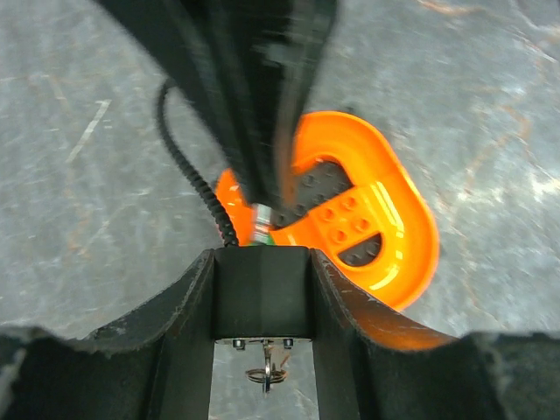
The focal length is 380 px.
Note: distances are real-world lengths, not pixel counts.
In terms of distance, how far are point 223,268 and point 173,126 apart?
0.750 ft

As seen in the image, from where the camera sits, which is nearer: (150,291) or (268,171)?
(268,171)

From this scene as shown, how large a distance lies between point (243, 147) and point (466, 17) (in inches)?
9.97

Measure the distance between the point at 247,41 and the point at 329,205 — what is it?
17.0 centimetres

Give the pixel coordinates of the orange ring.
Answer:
[392,220]

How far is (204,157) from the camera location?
0.310 m

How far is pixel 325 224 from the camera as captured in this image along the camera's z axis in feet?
0.807

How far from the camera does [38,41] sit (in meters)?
0.382

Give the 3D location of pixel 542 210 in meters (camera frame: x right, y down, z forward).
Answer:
(0.169, 0.000, 0.247)

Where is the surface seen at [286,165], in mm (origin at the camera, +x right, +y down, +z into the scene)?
(2, -15, 133)

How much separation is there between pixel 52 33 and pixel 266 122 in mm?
388

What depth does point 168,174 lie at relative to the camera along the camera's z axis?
0.316 metres

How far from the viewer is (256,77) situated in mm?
95

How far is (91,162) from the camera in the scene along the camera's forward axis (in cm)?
33.7

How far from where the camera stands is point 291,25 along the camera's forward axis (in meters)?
0.079

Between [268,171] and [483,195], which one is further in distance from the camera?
[483,195]

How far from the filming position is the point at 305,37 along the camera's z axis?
0.083 m

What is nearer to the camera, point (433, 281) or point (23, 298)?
point (433, 281)
